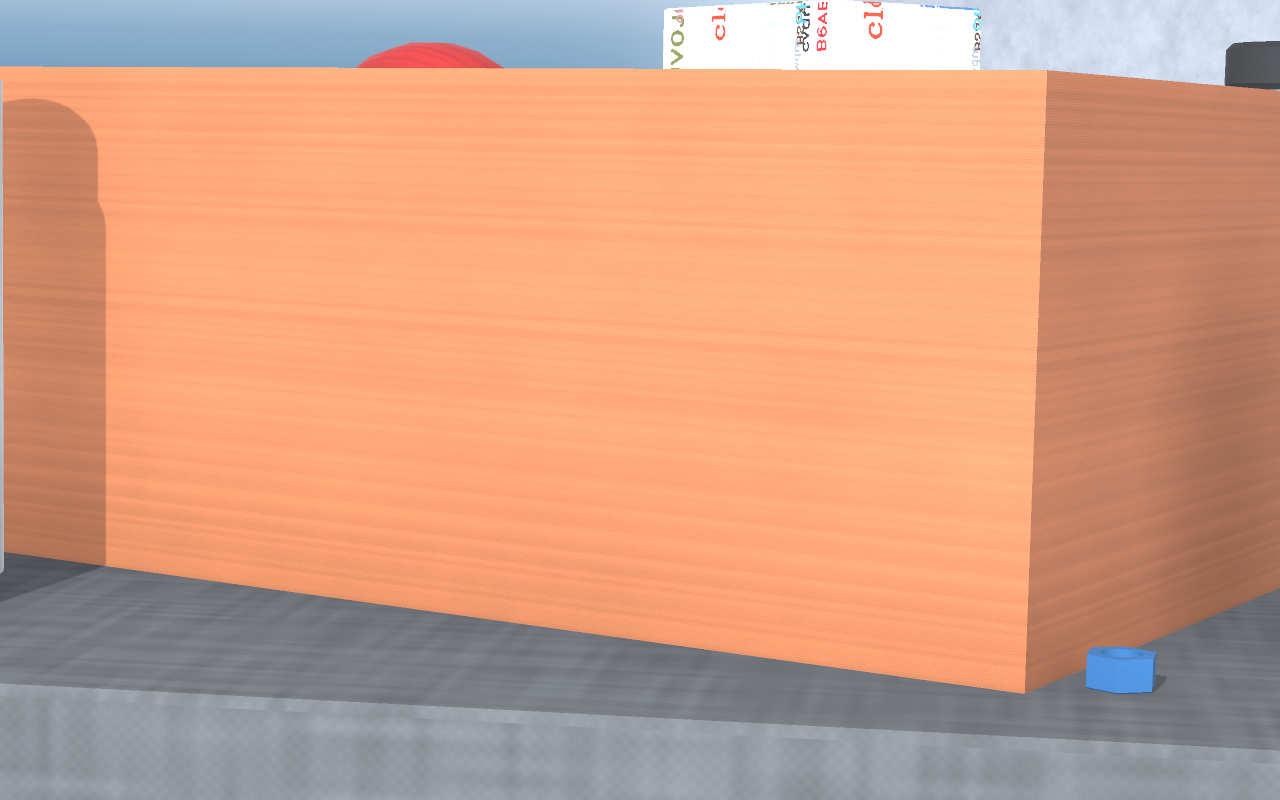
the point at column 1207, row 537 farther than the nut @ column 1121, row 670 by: 0.083 meters
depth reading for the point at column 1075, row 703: 0.497 meters
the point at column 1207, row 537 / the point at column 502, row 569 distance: 0.159 meters
